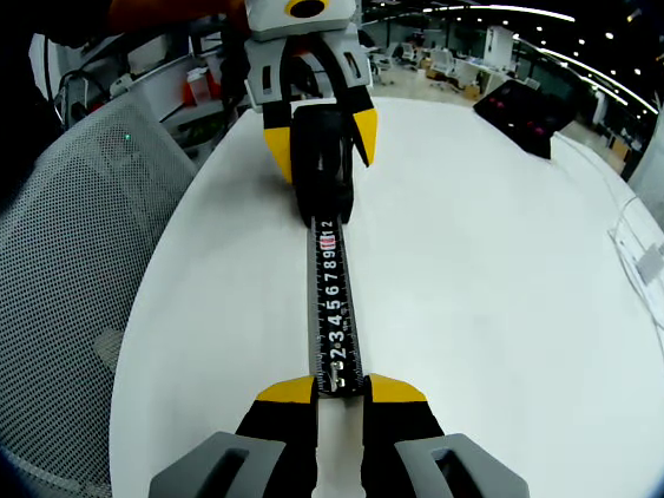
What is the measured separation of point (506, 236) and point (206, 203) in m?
0.303

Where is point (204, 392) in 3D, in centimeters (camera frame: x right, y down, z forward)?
(-7.8, 8.6, 11.9)

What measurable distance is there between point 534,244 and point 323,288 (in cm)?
20.4

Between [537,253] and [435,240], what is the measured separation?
0.109 metres

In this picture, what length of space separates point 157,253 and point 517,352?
1.007ft

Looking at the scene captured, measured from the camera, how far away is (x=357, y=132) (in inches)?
7.40

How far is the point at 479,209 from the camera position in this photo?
0.215 meters

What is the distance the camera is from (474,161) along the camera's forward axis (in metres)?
0.279

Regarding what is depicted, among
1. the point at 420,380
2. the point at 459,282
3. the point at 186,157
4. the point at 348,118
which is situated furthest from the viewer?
the point at 186,157

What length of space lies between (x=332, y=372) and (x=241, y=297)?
0.276 feet

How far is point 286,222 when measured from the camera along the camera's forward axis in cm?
21.3

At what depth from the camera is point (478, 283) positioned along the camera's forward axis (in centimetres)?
16.1

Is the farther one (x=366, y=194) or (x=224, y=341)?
(x=366, y=194)

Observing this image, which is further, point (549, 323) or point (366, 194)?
point (366, 194)

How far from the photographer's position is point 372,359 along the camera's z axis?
13.2 cm

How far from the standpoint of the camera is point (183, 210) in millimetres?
238

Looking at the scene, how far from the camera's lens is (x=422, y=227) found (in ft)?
0.661

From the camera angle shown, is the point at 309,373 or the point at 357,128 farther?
the point at 357,128

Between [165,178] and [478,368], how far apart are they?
0.371 meters

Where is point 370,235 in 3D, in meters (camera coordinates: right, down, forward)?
(0.031, -0.011, 0.197)

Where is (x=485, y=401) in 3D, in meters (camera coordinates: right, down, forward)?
(0.090, 0.090, 0.106)

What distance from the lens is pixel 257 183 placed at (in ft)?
0.847

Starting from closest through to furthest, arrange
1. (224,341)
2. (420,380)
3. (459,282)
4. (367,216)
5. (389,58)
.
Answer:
1. (420,380)
2. (224,341)
3. (459,282)
4. (367,216)
5. (389,58)
